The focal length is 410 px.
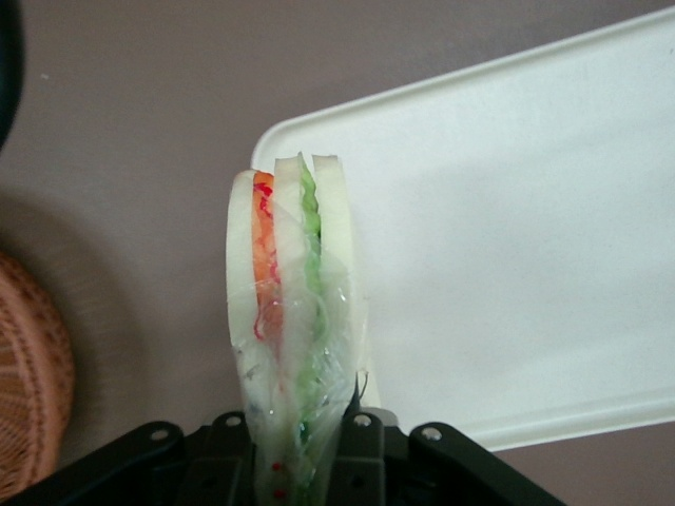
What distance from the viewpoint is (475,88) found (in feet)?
0.90

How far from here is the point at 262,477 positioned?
4.49 inches

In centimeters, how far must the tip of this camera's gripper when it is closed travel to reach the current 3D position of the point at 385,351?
14.9

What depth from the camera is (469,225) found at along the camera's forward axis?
28.7 centimetres

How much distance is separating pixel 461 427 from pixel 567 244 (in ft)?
0.51

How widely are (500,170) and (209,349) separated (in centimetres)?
25.4

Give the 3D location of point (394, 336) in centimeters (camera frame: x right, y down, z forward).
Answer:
(4.0, 5.8, 30.3)

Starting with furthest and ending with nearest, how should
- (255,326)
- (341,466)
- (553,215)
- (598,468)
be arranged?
1. (598,468)
2. (553,215)
3. (255,326)
4. (341,466)

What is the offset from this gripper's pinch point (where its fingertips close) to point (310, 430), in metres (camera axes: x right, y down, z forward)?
(0.004, -0.003, -0.047)

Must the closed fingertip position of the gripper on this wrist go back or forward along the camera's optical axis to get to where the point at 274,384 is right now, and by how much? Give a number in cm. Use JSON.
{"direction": "back", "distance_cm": 3.7}

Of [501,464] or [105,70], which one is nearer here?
[501,464]

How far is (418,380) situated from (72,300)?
280 mm

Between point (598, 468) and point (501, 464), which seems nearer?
point (501, 464)

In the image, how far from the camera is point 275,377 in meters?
0.13

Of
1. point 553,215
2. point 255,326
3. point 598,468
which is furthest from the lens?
point 598,468

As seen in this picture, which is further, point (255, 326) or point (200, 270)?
point (200, 270)

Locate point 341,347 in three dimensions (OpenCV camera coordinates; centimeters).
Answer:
(0.0, 2.9, 13.4)

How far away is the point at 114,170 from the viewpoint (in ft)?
1.01

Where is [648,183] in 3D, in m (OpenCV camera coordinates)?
(0.206, -0.050, 0.272)

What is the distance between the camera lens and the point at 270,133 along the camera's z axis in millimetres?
291

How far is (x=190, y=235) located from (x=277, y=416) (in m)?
0.22

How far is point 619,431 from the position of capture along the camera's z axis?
0.30 metres

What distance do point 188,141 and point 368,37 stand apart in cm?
14.8

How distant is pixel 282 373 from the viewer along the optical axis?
0.13 m

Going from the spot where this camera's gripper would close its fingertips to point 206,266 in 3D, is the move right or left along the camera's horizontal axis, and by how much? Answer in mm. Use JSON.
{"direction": "left", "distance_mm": 90}

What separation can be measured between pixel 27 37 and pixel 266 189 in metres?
0.28

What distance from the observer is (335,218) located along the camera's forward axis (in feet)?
0.51
